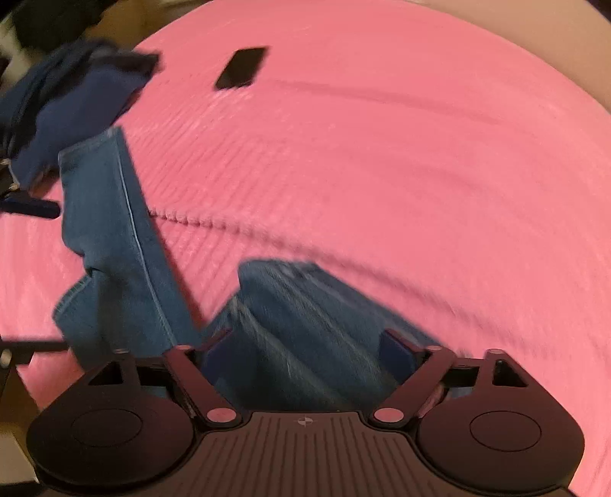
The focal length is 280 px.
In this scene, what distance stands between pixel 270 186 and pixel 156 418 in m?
0.40

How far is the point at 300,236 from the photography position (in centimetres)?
38.0

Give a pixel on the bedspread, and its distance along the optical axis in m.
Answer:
(382,152), 0.430 m

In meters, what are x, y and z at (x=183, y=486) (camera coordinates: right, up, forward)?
(-0.022, -0.039, 0.035)

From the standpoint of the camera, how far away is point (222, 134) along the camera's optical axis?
1.557 ft

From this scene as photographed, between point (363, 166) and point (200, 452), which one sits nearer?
point (200, 452)

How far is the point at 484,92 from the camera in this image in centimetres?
50.8

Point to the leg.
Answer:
(110, 229)

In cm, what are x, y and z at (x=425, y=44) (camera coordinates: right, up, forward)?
(35.0, 65.5, 60.5)

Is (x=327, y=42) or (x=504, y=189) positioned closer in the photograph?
(x=504, y=189)

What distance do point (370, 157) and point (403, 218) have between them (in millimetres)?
121

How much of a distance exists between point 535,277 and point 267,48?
81.3 centimetres

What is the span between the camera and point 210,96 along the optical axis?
0.53m

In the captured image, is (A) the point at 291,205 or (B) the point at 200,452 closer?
(B) the point at 200,452

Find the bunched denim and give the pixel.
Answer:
(297, 306)

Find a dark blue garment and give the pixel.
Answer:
(75, 102)

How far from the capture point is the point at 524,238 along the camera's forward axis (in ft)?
1.18

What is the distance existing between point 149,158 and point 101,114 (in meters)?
0.18

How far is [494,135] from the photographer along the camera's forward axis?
44.7 centimetres

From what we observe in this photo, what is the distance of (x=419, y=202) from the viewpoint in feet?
1.28

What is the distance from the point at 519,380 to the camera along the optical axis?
0.214 ft
